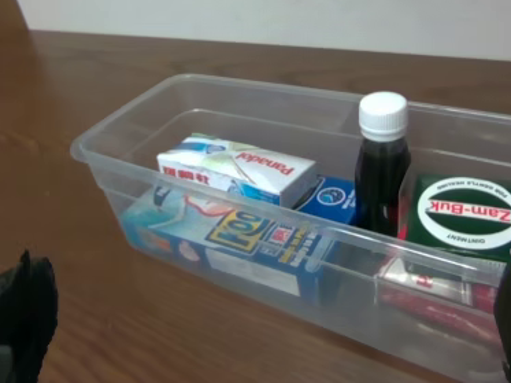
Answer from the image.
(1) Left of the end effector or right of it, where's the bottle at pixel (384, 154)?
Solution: right
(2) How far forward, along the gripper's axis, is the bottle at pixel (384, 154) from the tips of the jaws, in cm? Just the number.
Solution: 17.7
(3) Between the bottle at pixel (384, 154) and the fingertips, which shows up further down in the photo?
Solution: the fingertips
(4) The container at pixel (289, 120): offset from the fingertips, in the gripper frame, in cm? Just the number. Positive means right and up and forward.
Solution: 1.0, -6.9, 26.2
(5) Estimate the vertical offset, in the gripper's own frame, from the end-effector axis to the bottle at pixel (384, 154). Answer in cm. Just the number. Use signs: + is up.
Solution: -5.6
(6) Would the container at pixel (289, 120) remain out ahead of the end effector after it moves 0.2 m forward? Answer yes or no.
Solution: yes
